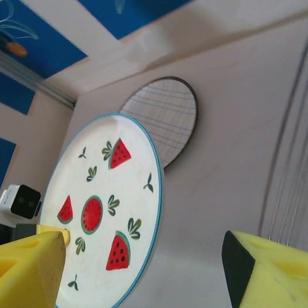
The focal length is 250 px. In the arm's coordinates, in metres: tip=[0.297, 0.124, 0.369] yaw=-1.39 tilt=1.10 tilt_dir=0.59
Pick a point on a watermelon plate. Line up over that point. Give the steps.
Watermelon plate: pixel (104, 212)
Where the gripper would land: (304, 277)
Error right in the image ≈ -0.127 m
Error up in the image ≈ 0.054 m
Image right, in the arm's axes = (cos(yaw), sin(yaw)) = (cos(-1.39), sin(-1.39)) = (0.180, -0.984)
Image up, in the arm's axes = (-sin(yaw), cos(yaw)) = (0.984, 0.180)
Move = error right × image right + error up × image up = -0.127 × (0.180, -0.984) + 0.054 × (0.984, 0.180) = (0.030, 0.135) m
Target = tip + move = (0.297, 0.124) + (0.030, 0.135) = (0.327, 0.259) m
Distance to move = √(0.030² + 0.135²) = 0.138 m
Lined up to begin with (within 0.02 m)? 0.138 ≥ 0.02, so no
